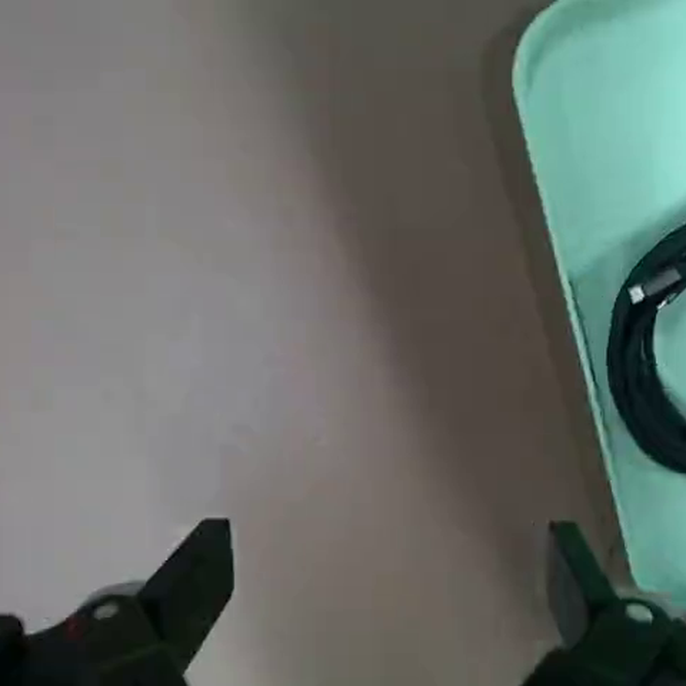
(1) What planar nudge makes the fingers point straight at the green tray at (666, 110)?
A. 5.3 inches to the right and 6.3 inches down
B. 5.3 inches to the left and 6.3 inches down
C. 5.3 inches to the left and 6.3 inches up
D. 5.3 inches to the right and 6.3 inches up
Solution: D.
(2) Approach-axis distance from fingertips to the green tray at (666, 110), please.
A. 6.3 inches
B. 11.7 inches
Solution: A.
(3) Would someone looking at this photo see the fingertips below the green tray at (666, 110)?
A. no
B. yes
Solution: B.
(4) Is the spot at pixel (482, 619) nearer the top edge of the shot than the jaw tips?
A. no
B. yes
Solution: A.
